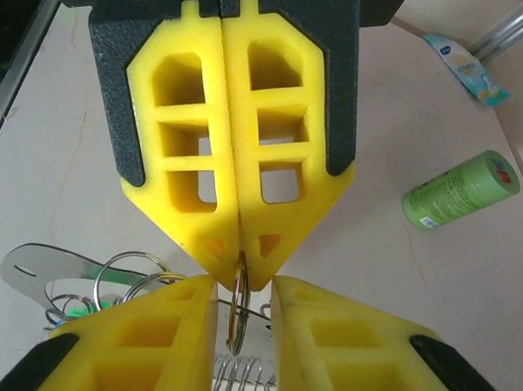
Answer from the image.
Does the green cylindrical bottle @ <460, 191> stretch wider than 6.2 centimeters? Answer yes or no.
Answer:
No
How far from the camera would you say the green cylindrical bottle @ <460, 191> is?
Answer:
Its depth is about 38.6 centimeters.
